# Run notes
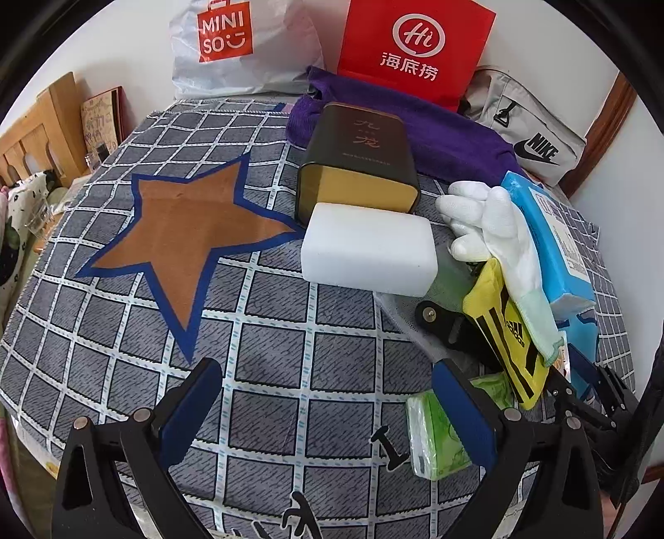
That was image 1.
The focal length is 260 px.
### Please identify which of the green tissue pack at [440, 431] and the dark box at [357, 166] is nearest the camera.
The green tissue pack.

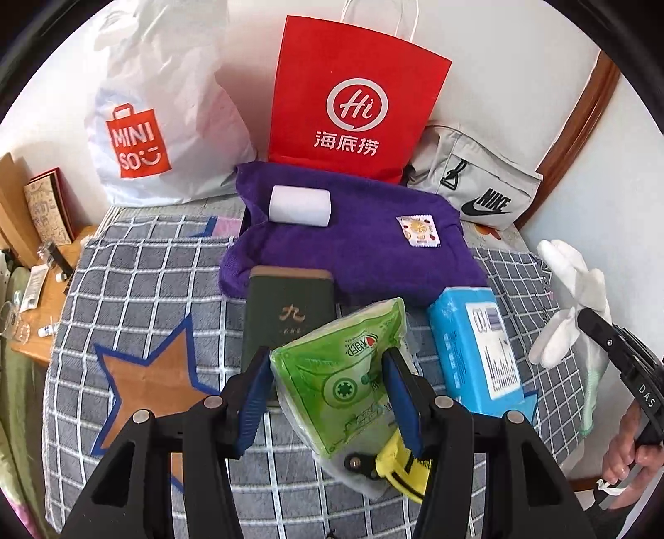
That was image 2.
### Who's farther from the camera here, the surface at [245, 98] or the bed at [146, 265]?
The surface at [245, 98].

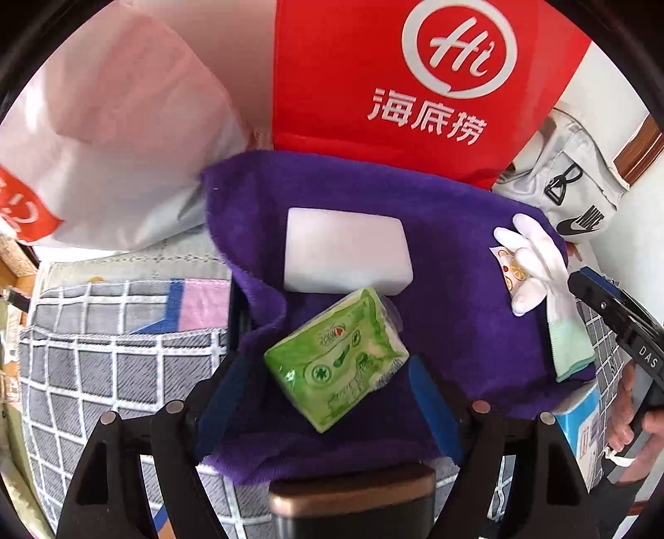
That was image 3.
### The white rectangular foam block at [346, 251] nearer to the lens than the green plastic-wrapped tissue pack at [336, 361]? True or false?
False.

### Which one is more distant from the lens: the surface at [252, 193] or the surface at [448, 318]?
The surface at [448, 318].

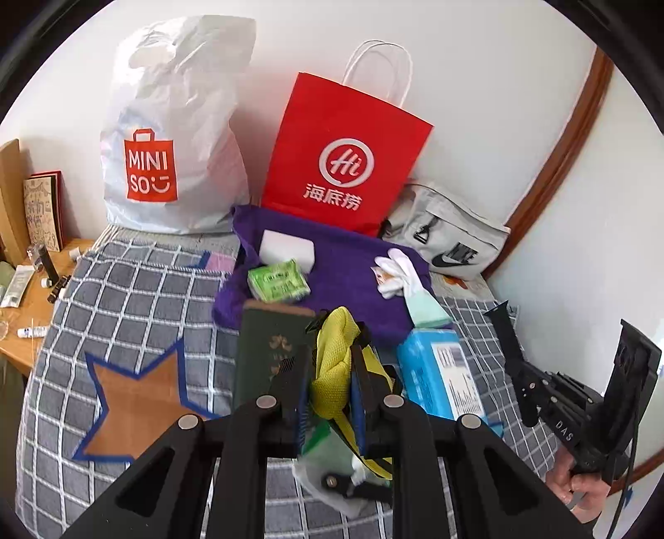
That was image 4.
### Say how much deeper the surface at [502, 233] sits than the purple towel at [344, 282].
Roughly 11.8 centimeters.

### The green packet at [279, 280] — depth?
Roughly 32.1 centimeters.

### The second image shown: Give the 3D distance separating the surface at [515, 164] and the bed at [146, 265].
Roughly 66.7 centimeters.

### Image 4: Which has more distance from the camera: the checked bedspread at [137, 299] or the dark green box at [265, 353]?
The checked bedspread.

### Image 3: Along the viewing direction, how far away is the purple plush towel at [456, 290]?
Roughly 19.3 centimeters.

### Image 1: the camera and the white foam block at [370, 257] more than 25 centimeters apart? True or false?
False.

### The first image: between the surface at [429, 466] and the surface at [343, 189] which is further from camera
The surface at [343, 189].

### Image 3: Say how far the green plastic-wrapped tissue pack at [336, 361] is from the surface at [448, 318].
Roughly 10.6 centimeters.

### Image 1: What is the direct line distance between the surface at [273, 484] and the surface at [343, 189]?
Roughly 18.2 centimeters.

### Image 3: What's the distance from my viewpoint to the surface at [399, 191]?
Roughly 19.6 centimeters.

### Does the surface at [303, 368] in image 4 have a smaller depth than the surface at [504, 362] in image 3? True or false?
True.

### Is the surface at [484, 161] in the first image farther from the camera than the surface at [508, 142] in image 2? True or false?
False.

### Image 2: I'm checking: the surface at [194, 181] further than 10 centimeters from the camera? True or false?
True.

